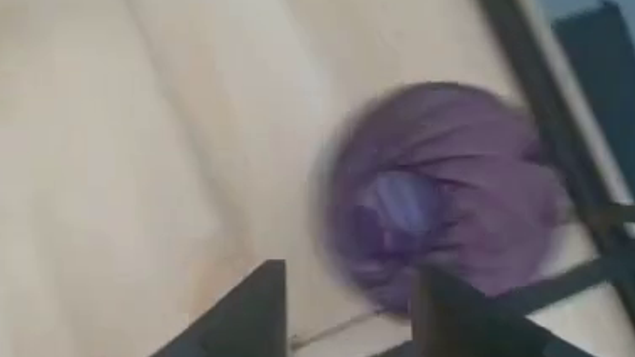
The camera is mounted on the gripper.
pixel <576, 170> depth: 15.2in
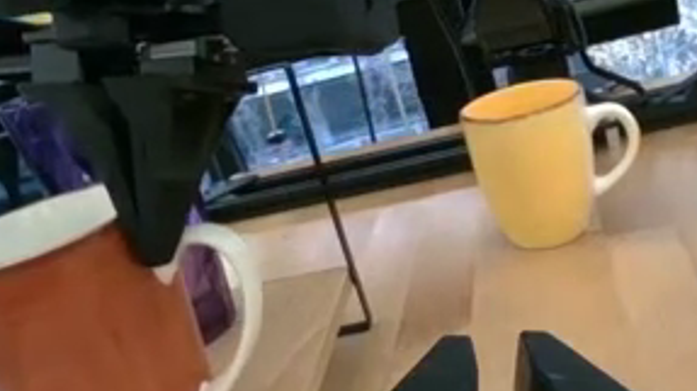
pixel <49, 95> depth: 12.2in
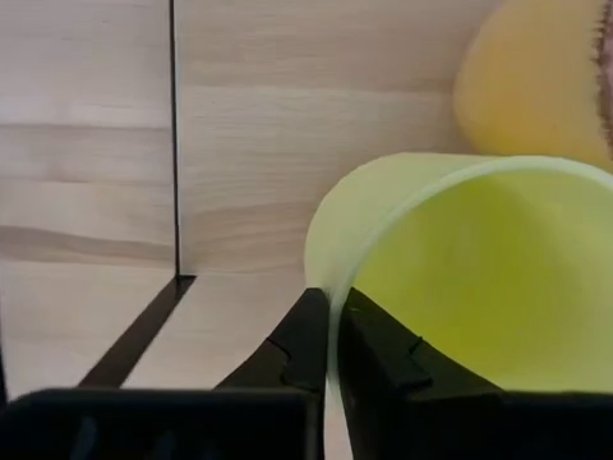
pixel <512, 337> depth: 5.4in
